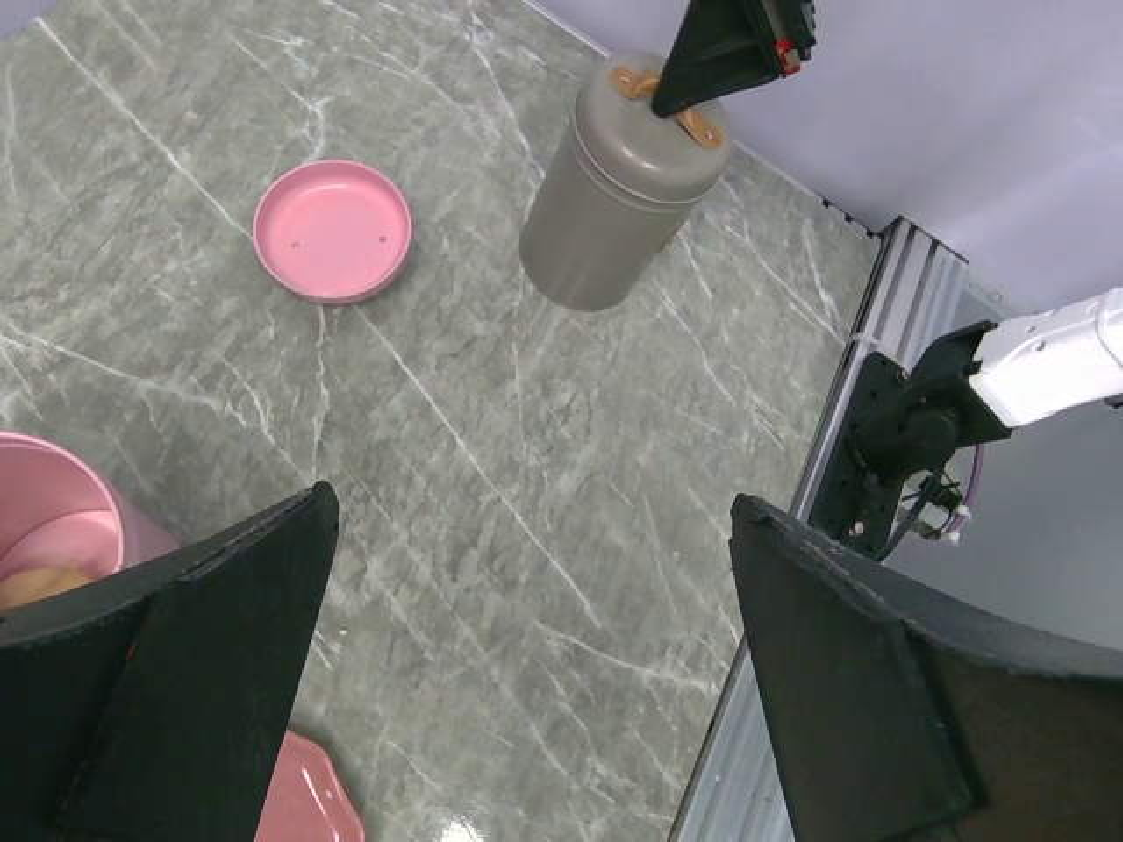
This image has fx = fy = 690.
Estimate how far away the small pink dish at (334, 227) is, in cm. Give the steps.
True size ≈ 11.1 cm
Opposite edges: (253, 231), (409, 231)
Size in the image = 409 - 253 = 156 px
Distance = focal length * true size / size in the image = 690 * 11.1 / 156 = 49.1 cm
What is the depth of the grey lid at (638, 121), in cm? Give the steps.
True size ≈ 10.6 cm
Opposite edges: (586, 82), (716, 180)
Size in the image = sqrt((716 - 586)^2 + (180 - 82)^2) = 163 px
Distance = focal length * true size / size in the image = 690 * 10.6 / 163 = 44.9 cm
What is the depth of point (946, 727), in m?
0.07
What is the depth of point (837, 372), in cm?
63.9
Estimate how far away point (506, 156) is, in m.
0.61
